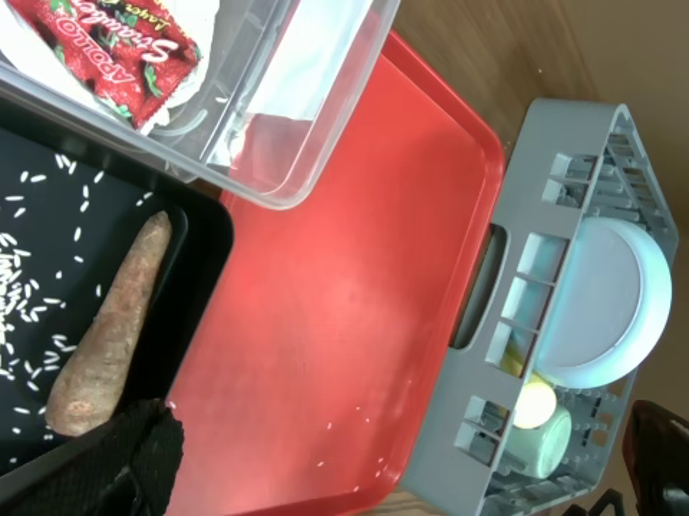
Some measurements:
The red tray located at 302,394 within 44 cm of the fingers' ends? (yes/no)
yes
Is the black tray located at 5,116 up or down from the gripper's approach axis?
up
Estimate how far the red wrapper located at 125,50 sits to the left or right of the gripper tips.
left: 13.0 cm
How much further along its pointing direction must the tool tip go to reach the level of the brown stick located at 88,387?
11.3 cm
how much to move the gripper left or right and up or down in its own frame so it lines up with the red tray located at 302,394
left: 8.3 cm / down: 19.7 cm
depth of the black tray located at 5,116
20.7 cm
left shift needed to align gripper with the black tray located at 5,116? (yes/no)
yes
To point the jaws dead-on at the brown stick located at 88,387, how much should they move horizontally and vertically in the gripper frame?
left: 16.2 cm / down: 9.2 cm
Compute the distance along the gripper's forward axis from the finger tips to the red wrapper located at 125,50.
16.8 cm
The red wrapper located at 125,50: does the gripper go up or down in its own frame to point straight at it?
up
